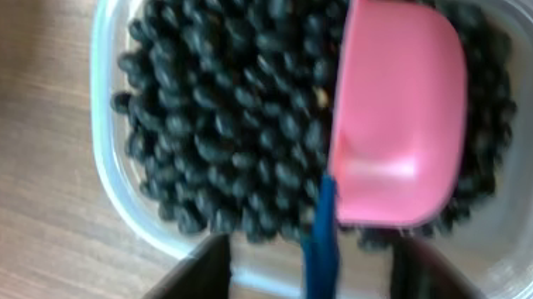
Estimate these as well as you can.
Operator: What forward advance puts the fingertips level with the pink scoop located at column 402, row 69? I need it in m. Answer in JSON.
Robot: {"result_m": 0.048}
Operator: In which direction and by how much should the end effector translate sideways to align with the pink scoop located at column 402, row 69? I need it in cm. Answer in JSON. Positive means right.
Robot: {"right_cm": 2.3}
